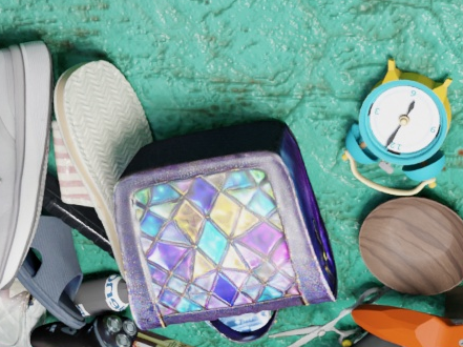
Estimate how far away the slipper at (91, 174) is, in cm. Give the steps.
Opposite edges: (119, 69), (119, 271)
Real span parallel to the image plane: about 21.8 cm
Span in pixels = 271 - 69 = 202 px
Focal length: about 960 px
Distance = focal length * real span / span in pixels = 960 * 21.8 / 202 = 103.6 cm
